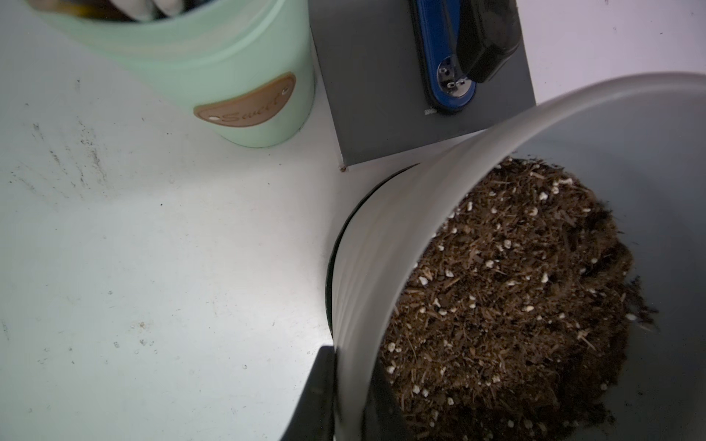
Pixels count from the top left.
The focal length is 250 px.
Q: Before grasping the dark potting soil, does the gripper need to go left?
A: No.
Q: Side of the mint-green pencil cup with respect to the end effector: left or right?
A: From what I can see, left.
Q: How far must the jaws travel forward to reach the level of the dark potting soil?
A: It's 5.0 cm.
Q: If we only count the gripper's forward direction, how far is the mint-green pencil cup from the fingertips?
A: Still 4.7 cm.
